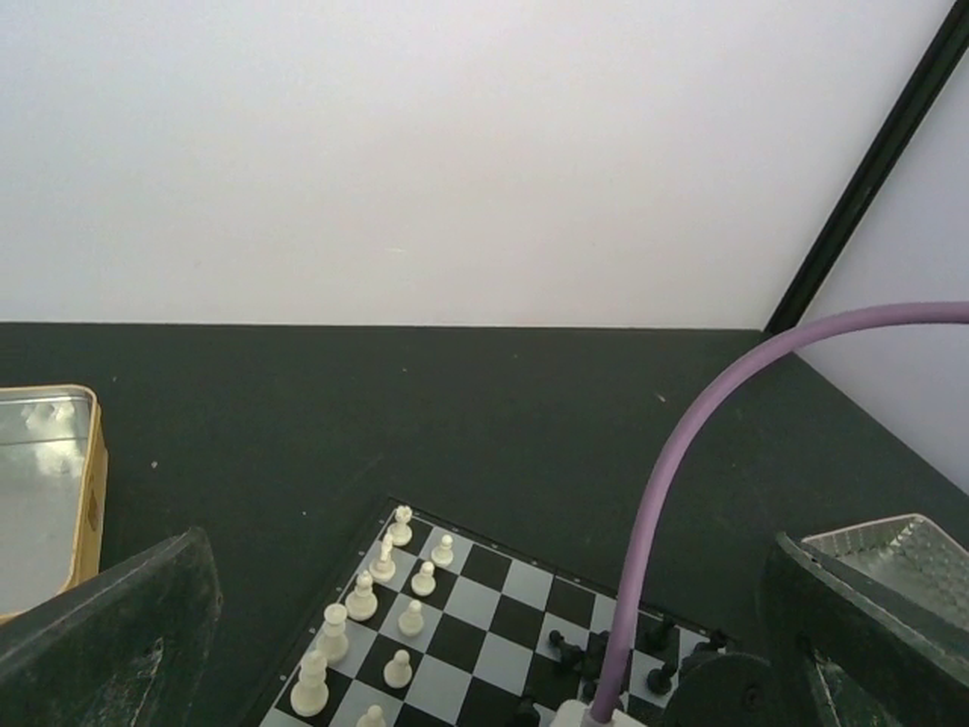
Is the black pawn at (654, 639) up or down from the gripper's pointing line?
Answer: Down
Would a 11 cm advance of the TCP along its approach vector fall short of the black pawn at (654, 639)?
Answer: Yes
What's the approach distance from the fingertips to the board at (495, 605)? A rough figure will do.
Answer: ~9 in
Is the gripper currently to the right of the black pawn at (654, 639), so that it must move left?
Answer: No
